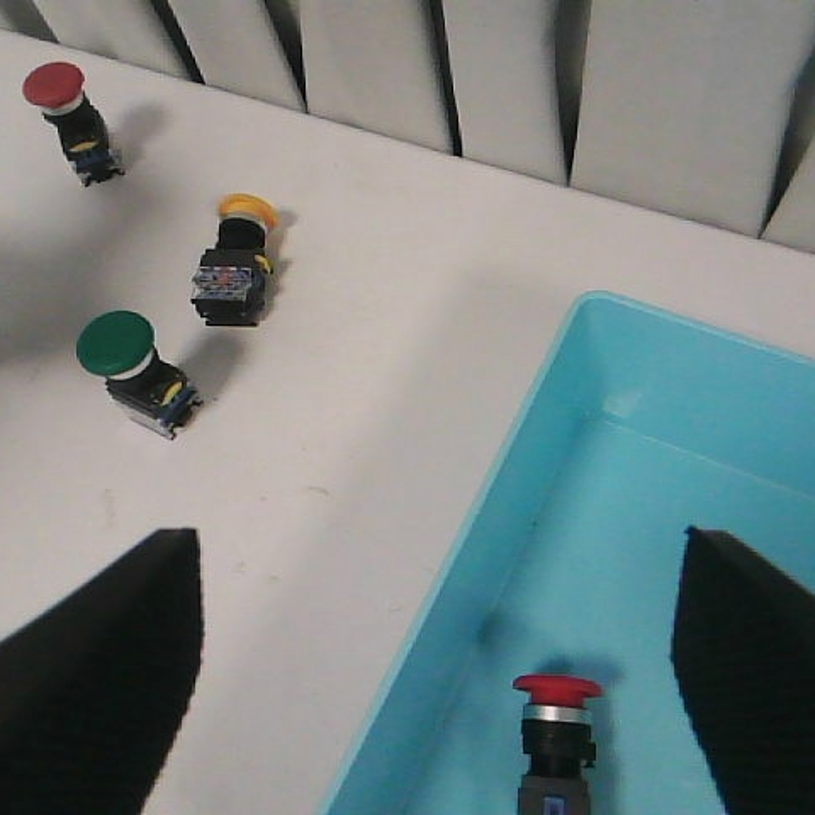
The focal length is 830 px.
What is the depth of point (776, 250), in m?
0.519
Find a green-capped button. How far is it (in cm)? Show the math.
Location: (114, 343)
Endpoints: (81, 359), (151, 324)
Span in the image = sqrt((151 - 81)^2 + (359 - 324)^2) = 78 px
Real span: about 3.8 cm
Distance = focal length * real span / span in the image = 830 * 3.8 / 78 = 40.4 cm
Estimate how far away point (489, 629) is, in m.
0.411
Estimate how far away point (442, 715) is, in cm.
39.2
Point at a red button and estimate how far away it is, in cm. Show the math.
Location: (55, 84)
Endpoints: (22, 85), (82, 85)
Span in the image = 82 - 22 = 60 px
Real span: about 3.9 cm
Distance = focal length * real span / span in the image = 830 * 3.9 / 60 = 54.0 cm
